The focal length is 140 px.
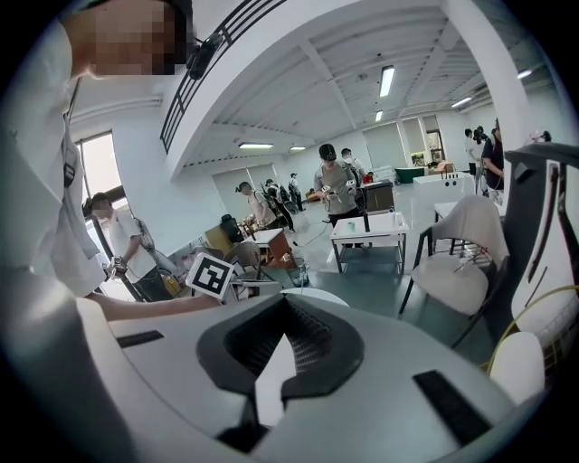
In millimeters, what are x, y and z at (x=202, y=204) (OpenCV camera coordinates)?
(-2510, -676, 3611)

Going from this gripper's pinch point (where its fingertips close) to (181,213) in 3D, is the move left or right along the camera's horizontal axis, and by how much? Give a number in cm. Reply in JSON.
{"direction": "left", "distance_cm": 284.6}

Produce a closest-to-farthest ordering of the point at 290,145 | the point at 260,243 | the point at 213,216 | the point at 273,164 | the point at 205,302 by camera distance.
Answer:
1. the point at 205,302
2. the point at 260,243
3. the point at 213,216
4. the point at 290,145
5. the point at 273,164

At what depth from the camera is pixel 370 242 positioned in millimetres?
1291

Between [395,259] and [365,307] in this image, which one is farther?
[395,259]

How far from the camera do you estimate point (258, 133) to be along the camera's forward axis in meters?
3.125

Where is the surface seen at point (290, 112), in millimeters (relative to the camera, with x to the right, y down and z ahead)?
(75, -2674, 2615)

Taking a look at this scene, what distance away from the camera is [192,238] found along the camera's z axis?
3283 millimetres

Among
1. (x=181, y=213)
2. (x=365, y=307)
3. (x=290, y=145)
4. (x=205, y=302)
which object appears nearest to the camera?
(x=205, y=302)

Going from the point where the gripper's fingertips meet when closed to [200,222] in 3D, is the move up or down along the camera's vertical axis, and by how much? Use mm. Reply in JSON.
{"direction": "up", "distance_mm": 219}

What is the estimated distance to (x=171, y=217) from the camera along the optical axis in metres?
2.915

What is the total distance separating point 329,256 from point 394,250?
3.870 feet

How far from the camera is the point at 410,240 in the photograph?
1.687 meters

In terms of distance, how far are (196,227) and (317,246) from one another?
3248 mm

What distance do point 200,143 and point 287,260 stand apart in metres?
3.148

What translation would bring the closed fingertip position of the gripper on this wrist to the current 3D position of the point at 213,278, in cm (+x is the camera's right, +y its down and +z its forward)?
(-12.1, 3.5, 10.7)

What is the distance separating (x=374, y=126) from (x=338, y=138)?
4.936 feet

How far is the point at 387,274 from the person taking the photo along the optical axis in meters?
1.164

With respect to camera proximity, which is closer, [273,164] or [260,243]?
[260,243]

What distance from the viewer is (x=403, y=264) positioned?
1.029 m

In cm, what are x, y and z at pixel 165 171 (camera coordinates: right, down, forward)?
(-329.2, -151.9, 278.2)

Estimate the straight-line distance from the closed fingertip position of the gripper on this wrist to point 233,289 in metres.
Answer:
0.169

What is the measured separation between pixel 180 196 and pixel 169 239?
118.1cm

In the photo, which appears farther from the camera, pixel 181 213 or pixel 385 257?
pixel 181 213

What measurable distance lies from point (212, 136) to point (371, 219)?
3.356 m

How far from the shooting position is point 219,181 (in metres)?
4.142

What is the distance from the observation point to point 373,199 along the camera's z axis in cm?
283.2
